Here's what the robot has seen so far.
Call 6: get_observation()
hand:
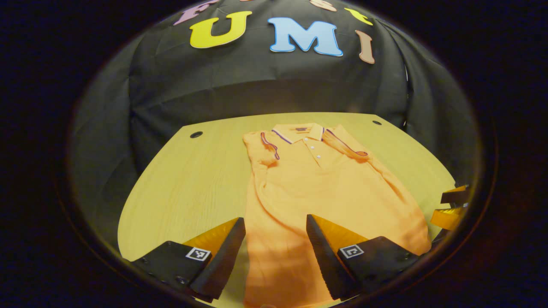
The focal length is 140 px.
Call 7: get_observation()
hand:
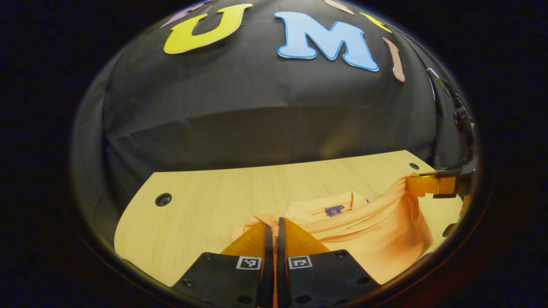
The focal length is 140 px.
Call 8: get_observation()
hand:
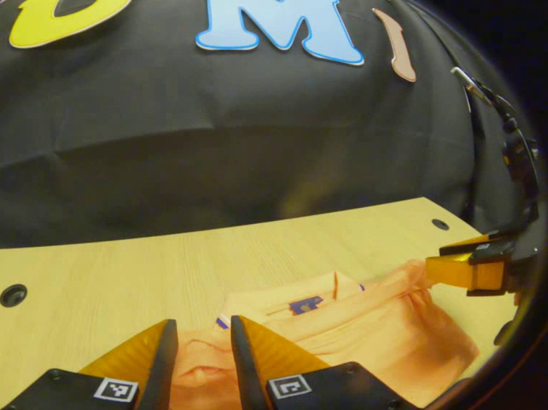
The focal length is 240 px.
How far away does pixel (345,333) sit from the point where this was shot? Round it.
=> Pixel (345,333) sits about 20 centimetres away.
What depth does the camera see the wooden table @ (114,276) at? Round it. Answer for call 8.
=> 24 centimetres, roughly.
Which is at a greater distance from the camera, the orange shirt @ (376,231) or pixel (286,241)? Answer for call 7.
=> The orange shirt @ (376,231), it's more distant.
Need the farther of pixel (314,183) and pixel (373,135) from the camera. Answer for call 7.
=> It would be pixel (373,135).
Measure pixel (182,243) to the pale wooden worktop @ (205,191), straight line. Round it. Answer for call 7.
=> That's roughly 16 centimetres.
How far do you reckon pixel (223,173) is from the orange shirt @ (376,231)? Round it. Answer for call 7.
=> Approximately 41 centimetres.
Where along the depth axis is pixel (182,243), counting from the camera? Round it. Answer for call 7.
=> Roughly 16 centimetres from the viewpoint.
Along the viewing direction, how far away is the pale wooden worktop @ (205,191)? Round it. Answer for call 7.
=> About 30 centimetres.
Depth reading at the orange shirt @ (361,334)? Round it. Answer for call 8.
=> Roughly 19 centimetres.
